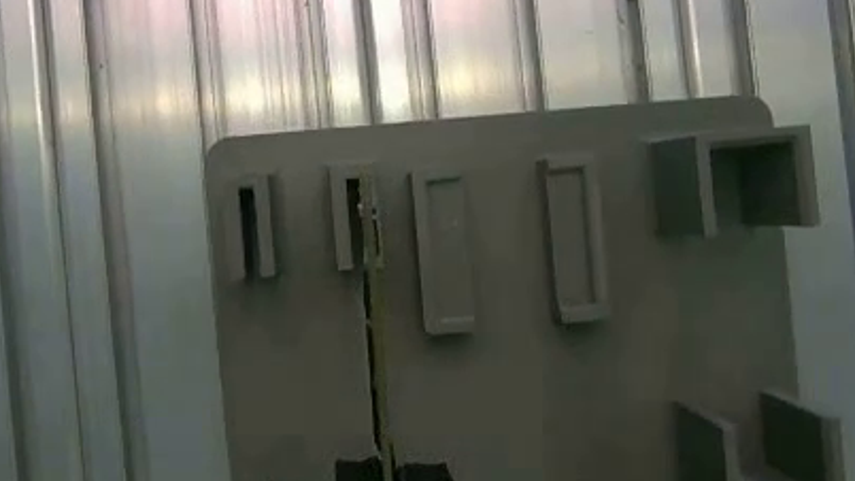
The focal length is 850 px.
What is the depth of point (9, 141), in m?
0.315
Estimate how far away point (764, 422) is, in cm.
30.0
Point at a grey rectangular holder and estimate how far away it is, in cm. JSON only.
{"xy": [732, 177], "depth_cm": 30.6}
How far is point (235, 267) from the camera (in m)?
0.283
